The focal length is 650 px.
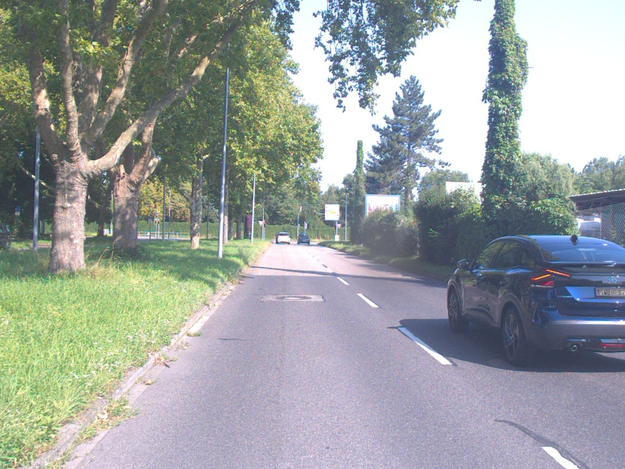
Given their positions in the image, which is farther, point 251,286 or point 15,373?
point 251,286

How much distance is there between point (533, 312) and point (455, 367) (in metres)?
1.08

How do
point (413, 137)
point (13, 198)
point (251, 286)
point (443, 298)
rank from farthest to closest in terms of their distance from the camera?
point (413, 137) → point (13, 198) → point (251, 286) → point (443, 298)

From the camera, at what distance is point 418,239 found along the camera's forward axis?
30.0 meters

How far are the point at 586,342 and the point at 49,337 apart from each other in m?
5.49

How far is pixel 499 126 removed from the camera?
62.7ft

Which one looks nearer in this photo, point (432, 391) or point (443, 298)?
point (432, 391)

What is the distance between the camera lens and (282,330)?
10.4 m

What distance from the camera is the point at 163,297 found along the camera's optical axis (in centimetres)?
1075

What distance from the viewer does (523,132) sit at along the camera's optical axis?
19041 millimetres

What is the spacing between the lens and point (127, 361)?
6490 millimetres

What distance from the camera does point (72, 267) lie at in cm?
1317

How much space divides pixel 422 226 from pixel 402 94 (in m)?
46.9

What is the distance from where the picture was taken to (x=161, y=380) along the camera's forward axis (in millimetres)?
6556

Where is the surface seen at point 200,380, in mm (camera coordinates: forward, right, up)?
(6711, -1155, -1440)

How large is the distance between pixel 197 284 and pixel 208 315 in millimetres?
2728

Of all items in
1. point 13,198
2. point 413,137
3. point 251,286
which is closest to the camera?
point 251,286

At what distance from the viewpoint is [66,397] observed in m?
4.91

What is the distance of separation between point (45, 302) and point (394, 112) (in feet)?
225

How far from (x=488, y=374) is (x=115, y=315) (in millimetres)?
4518

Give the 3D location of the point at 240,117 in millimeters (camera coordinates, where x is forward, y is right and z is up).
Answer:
(32809, -3670, 5677)

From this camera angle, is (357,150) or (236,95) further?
(357,150)

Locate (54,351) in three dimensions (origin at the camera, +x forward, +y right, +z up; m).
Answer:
(6.08, -2.42, -1.04)
